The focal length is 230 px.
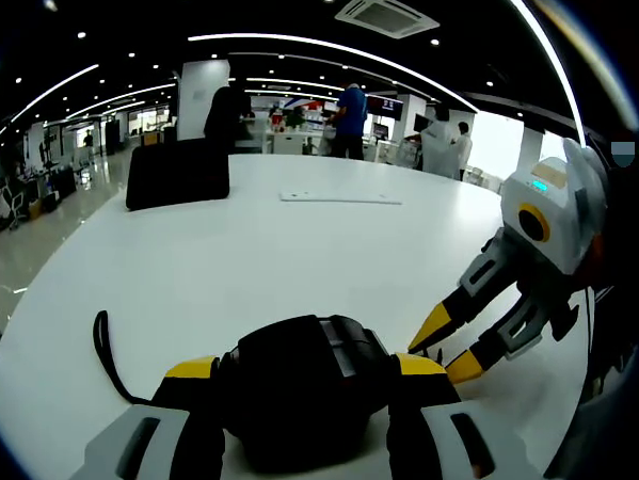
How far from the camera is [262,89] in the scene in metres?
5.116

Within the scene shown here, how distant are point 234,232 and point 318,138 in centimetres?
316.5

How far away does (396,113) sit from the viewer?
312.8cm

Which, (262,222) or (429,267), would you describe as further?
(262,222)

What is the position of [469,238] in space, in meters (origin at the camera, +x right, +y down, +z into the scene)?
(0.321, -0.006, 0.410)

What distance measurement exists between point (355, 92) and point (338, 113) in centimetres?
38.3

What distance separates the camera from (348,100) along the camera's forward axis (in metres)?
2.503

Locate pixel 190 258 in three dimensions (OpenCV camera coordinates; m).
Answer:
(-0.155, 0.021, 0.242)

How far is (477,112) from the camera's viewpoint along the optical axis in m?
4.048

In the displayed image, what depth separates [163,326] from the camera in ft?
0.504

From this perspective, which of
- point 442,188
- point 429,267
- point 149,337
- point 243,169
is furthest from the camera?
point 442,188

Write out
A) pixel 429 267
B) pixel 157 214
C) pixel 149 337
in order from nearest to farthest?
1. pixel 149 337
2. pixel 429 267
3. pixel 157 214

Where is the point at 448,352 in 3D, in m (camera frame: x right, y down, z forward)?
(0.120, 0.102, 0.166)

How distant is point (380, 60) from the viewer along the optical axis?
10.432 feet

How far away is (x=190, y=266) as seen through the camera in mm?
230

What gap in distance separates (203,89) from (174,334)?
556.8 cm

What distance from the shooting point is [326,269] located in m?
0.260

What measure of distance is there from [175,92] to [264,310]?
19.797ft

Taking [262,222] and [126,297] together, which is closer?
[126,297]

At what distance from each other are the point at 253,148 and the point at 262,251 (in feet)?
9.237

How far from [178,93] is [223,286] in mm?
5639

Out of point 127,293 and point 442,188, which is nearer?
point 127,293

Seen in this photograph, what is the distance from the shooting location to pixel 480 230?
46.8 cm
